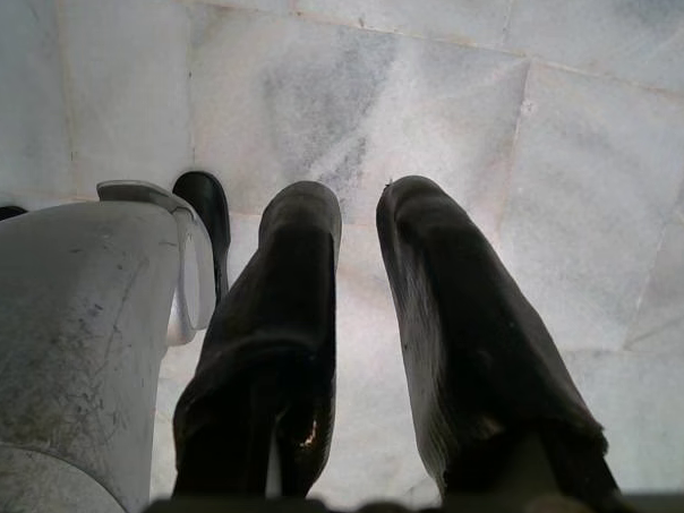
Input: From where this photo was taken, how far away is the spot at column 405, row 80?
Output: 60.0 centimeters
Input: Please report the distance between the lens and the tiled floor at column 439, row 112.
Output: 61.3 centimeters
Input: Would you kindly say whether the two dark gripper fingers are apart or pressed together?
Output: They are apart.
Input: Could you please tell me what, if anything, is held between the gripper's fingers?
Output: The gripper isn't holding anything between its fingers.
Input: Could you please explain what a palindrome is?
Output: A palindrome is a word or phrase that reads the same forwards and backwards, such as "level".
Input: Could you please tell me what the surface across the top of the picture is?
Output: It is a floor of pale, marble-like tiles.
